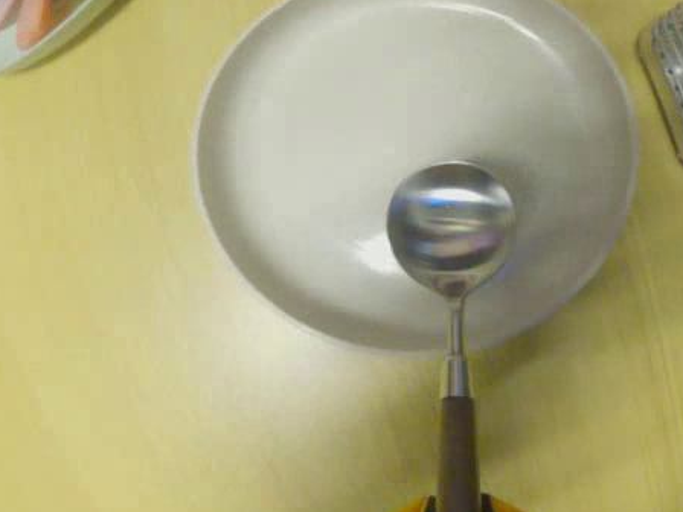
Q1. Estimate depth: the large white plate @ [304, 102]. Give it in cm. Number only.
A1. 24.6

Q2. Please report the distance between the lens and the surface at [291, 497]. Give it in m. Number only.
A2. 0.270

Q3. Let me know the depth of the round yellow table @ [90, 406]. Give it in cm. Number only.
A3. 29.4

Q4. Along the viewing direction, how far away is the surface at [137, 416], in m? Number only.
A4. 0.286

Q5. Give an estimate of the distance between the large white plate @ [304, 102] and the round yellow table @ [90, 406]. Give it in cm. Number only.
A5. 25.2

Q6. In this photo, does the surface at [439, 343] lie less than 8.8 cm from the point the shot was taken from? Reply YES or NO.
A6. NO

